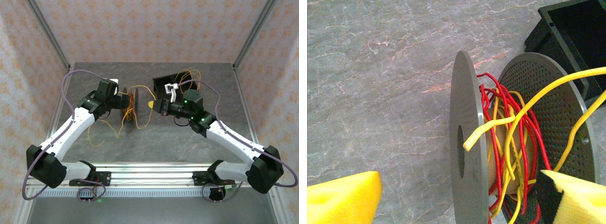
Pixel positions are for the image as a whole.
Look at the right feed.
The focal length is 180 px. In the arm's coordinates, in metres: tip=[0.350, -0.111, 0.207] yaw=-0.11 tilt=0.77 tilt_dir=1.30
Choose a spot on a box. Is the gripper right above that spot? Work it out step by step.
Box: at (578, 28)
Spot straight below the gripper: (439, 173)
Offset right in the image ≈ 0.260 m
Offset up in the image ≈ 0.265 m
Image right, in the arm's axes = (cos(yaw), sin(yaw)) = (cos(-0.11), sin(-0.11)) = (0.994, -0.110)
Image up, in the arm's axes = (-sin(yaw), cos(yaw)) = (0.110, 0.994)
Move = offset right × image right + offset up × image up = 0.260 × (0.994, -0.110) + 0.265 × (0.110, 0.994) = (0.288, 0.235) m
New position = tip + move = (0.350, -0.111) + (0.288, 0.235) = (0.638, 0.124) m
Length of the move = √(0.288² + 0.235²) = 0.372 m
Lined up (within 0.02 m)? 0.372 ≥ 0.02, so no
